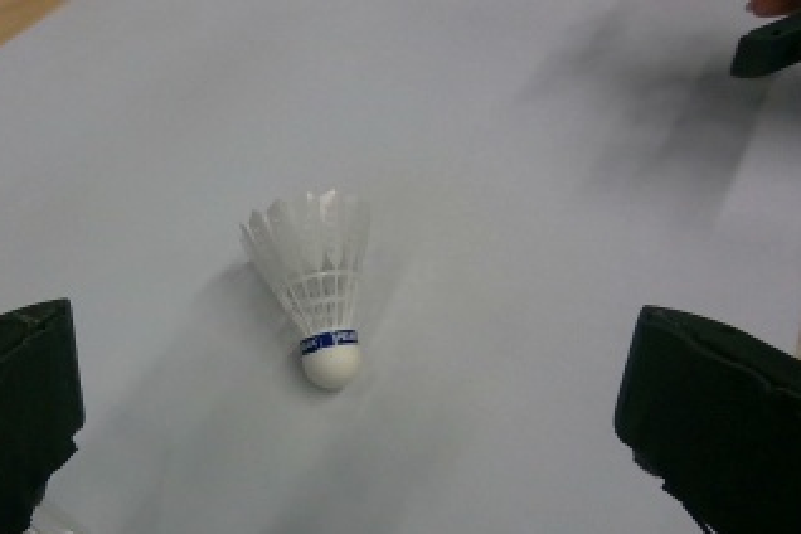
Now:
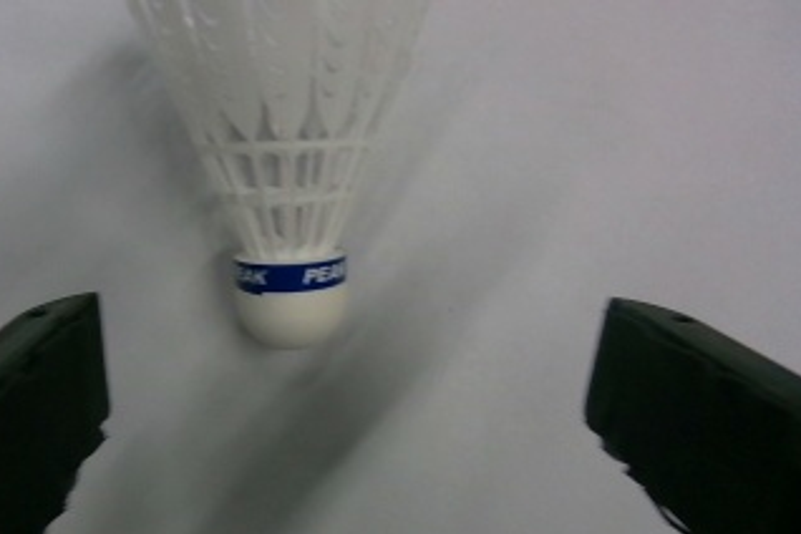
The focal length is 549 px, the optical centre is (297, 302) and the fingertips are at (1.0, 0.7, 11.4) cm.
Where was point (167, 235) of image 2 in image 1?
[260, 348]
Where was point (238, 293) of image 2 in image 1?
[303, 357]
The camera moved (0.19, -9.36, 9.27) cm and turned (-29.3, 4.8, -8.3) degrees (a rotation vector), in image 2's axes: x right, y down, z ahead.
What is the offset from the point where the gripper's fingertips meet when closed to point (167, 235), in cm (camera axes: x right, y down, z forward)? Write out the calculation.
Same point in image 1: (260, 348)
Lens distortion: small
With the camera's turn undone = (260, 348) rotated by (29.3, -4.8, 8.3) degrees = (222, 41)
Shift in y = 41 - 235 = -194 px
Pixels from centre = 41 - 302 = -261 px
Depth = (focal length * move down - pixels from centre * move ahead) / shift = (549 * (-9.36) - (-261) * 9.27) / (-194) = (-5138.64 - (-2419.47)) / (-194) = -2719.17 / (-194) = 14.0 cm
Right of the camera = (x - centre x) * depth / focal length = (167 - 297) * 14.0 / 549 = -3.3 cm
Down from the camera = (y - centre y) * depth / focal length = (235 - 302) * 14.0 / 549 = -1.7 cm
Offset = (right, down, depth) - fingertips = (-3.3, -1.7, 14.0) - (1.0, 0.7, 11.4) = (-4.3, -2.4, 2.6) cm
Is that point where the fingertips would close? no
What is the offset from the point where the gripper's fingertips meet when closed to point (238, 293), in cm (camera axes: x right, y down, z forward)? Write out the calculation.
Same point in image 1: (303, 357)
Lens distortion: small
With the camera's turn undone = (303, 357) rotated by (29.3, -4.8, 8.3) degrees = (268, 60)
Shift in y = 60 - 293 = -233 px
Pixels from centre = 60 - 302 = -242 px
Depth = (focal length * move down - pixels from centre * move ahead) / shift = (549 * (-9.36) - (-242) * 9.27) / (-233) = (-5138.64 - (-2243.34)) / (-233) = -2895.3 / (-233) = 12.4 cm
Right of the camera = (x - centre x) * depth / focal length = (238 - 297) * 12.4 / 549 = -1.3 cm
Down from the camera = (y - centre y) * depth / focal length = (293 - 302) * 12.4 / 549 = -0.2 cm
Offset = (right, down, depth) - fingertips = (-1.3, -0.2, 12.4) - (1.0, 0.7, 11.4) = (-2.3, -0.9, 1.0) cm
Is that point where the fingertips would close? maybe
